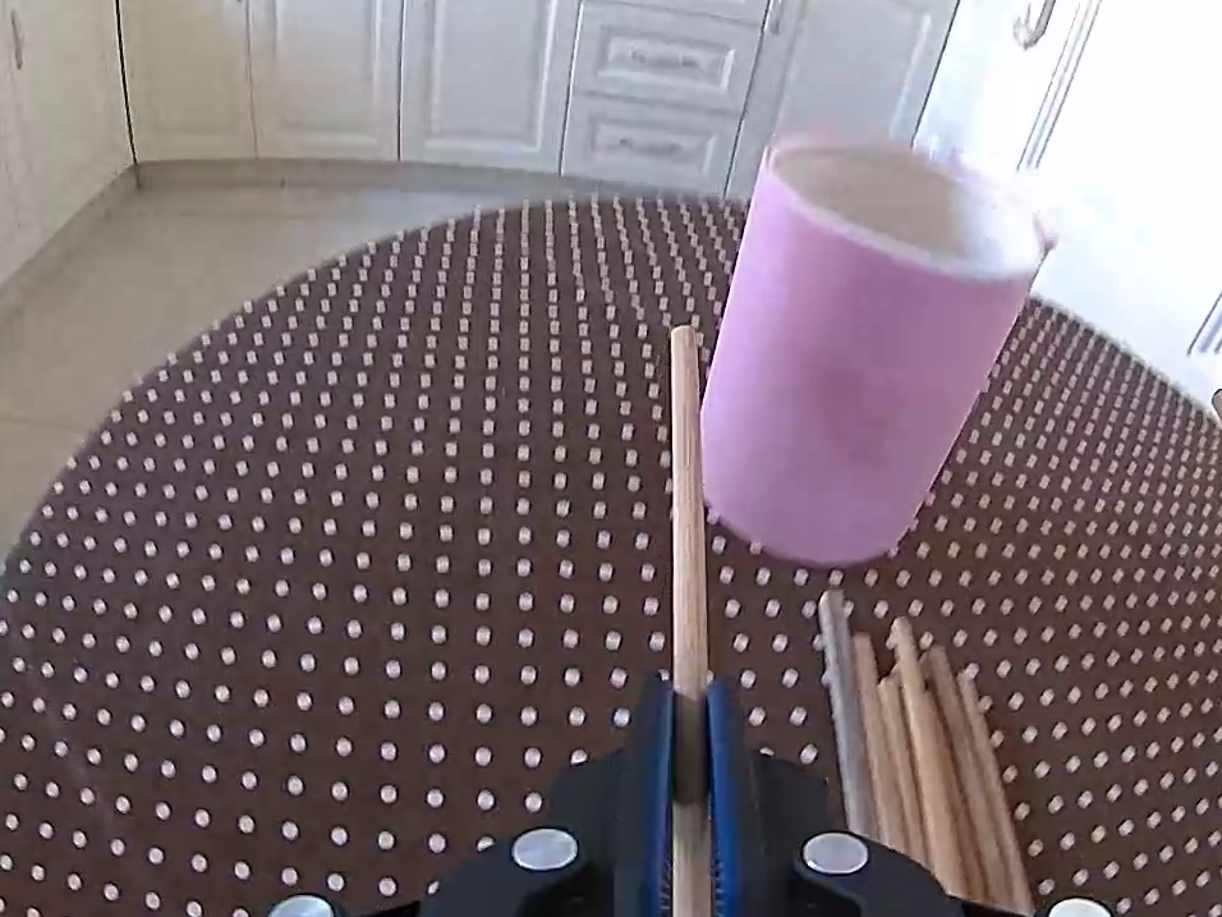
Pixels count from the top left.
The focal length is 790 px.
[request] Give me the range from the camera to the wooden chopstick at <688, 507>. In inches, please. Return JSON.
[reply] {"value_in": 5.8}
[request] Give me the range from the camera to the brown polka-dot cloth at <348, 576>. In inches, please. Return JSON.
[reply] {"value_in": 8.3}
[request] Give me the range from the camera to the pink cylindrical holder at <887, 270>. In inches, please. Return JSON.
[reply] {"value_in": 6.7}
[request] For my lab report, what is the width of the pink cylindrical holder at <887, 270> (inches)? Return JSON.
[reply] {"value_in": 2.9}
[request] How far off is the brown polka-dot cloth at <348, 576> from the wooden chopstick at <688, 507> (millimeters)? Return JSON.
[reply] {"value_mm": 118}
